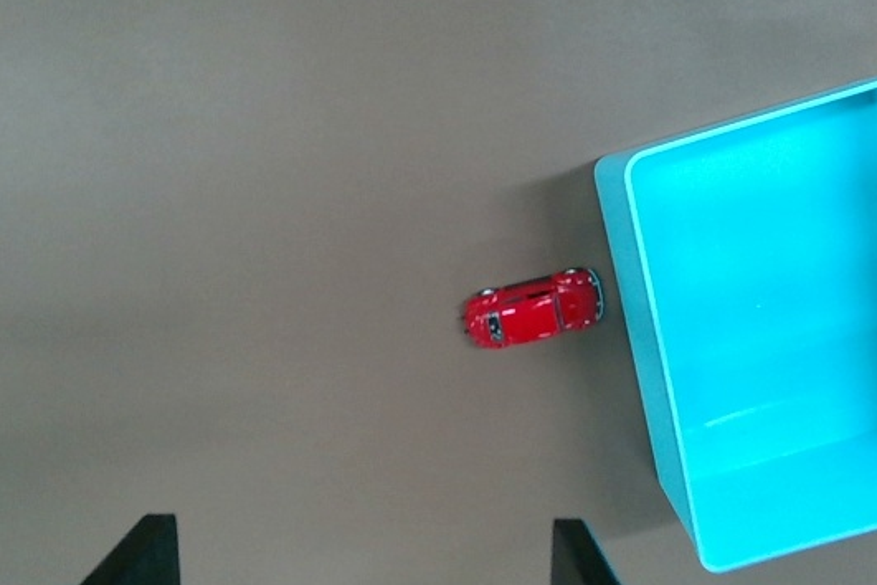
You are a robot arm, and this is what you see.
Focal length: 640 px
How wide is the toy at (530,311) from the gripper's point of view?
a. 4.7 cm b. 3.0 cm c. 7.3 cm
a
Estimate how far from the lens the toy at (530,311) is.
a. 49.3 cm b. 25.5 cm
a
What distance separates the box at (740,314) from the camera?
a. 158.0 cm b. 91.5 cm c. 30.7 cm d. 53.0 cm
d
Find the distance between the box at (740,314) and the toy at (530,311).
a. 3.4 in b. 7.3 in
b
